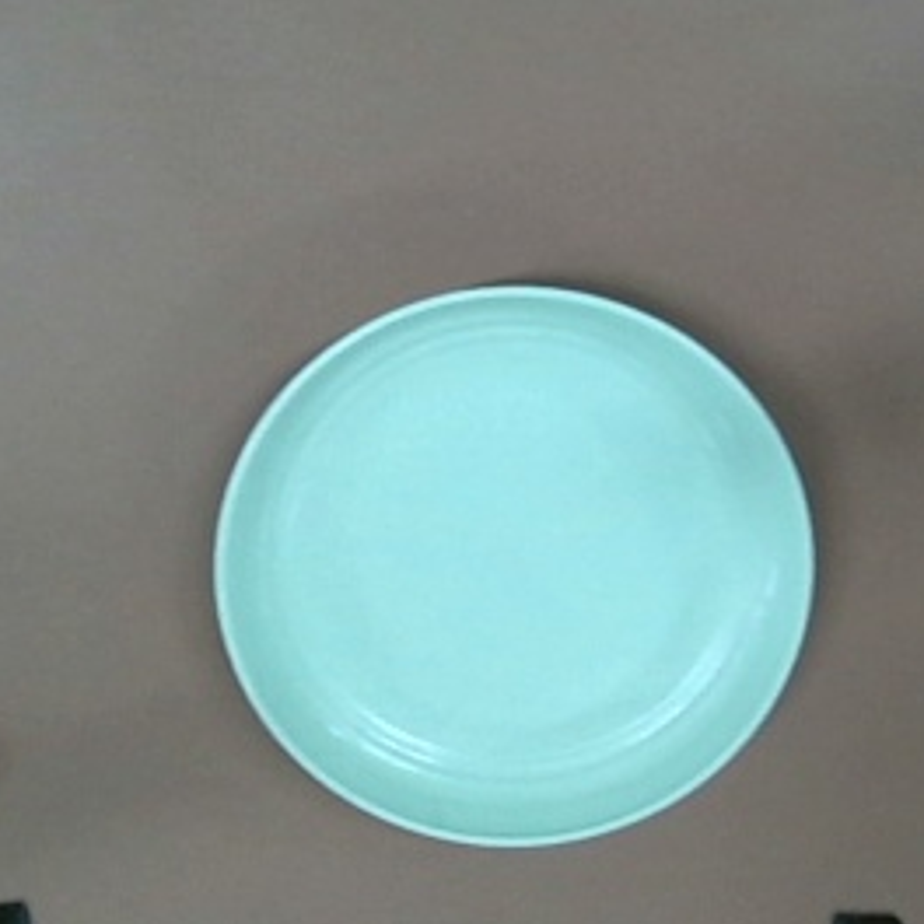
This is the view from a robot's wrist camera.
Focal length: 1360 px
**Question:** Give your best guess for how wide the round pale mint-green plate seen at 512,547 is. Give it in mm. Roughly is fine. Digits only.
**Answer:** 198

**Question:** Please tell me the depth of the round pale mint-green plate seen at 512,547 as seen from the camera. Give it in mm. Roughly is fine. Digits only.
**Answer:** 470

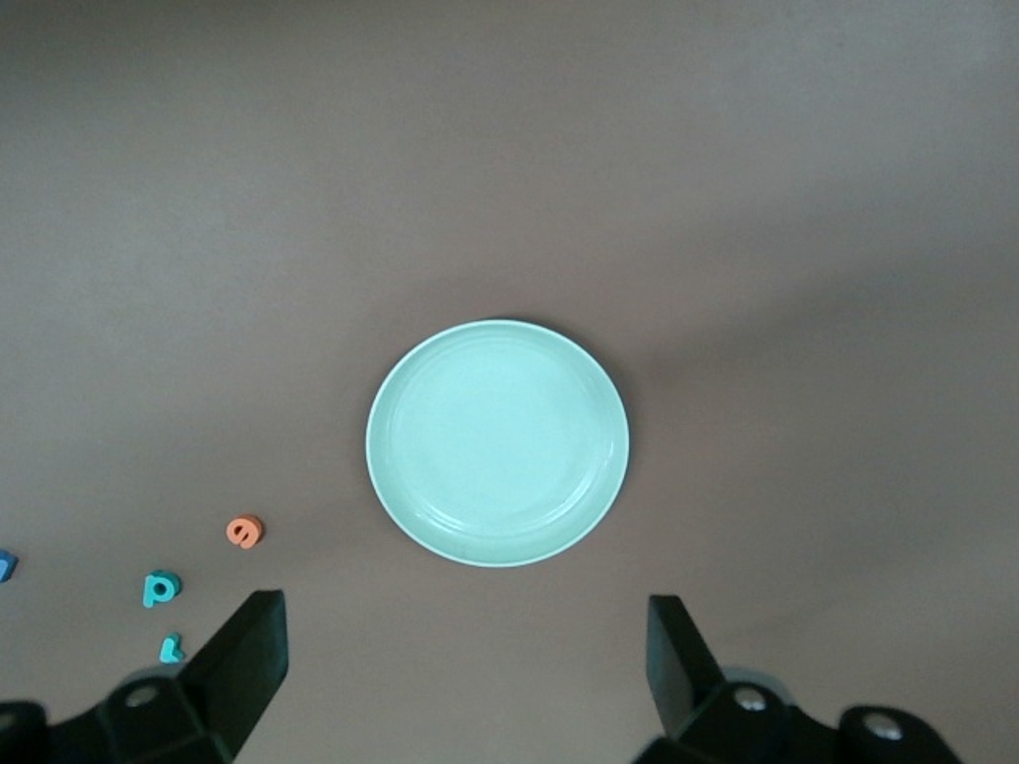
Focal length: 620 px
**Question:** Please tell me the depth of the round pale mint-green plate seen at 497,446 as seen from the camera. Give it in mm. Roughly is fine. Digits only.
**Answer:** 487

